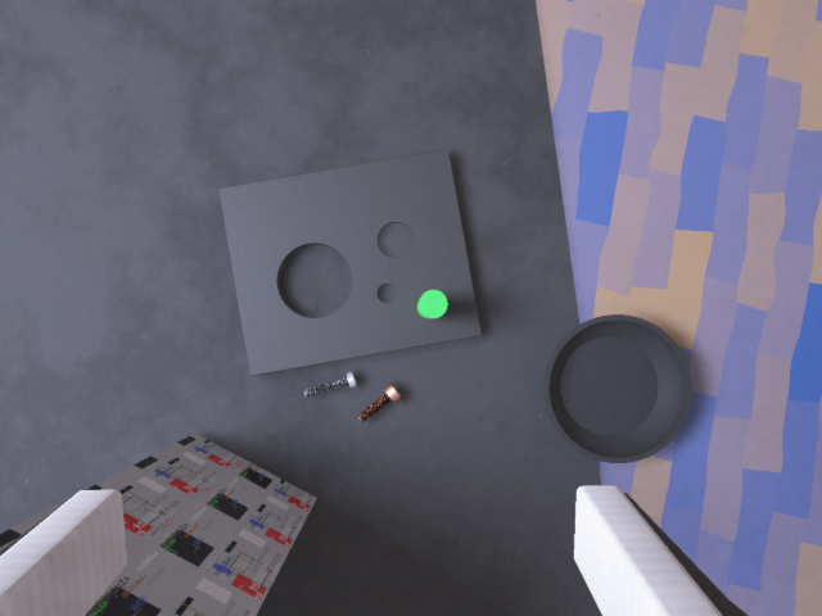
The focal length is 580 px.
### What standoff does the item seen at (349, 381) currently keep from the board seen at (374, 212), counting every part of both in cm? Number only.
0.8

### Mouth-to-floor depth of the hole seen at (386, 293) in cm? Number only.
0.5

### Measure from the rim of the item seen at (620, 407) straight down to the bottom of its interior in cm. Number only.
1.4

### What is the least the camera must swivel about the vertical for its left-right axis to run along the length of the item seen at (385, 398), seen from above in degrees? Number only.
38

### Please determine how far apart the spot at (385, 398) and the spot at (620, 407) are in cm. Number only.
13.8

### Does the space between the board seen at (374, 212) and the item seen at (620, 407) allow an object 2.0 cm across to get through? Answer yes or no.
Yes.

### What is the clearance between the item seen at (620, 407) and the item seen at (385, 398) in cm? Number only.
8.1

